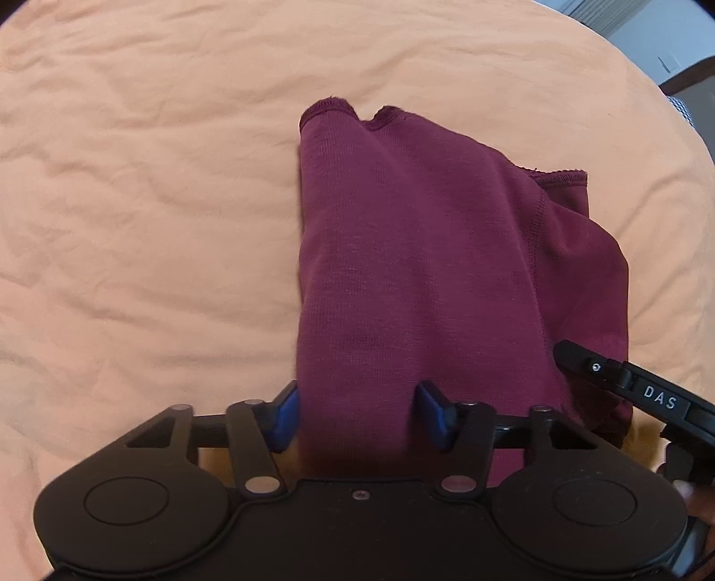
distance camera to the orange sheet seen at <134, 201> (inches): 6.2
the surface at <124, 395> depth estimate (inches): 5.6
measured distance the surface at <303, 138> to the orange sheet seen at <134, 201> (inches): 4.2
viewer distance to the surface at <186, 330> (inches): 6.2
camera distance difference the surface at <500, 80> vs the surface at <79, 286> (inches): 4.4
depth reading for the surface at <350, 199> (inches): 5.7
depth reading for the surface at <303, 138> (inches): 6.5
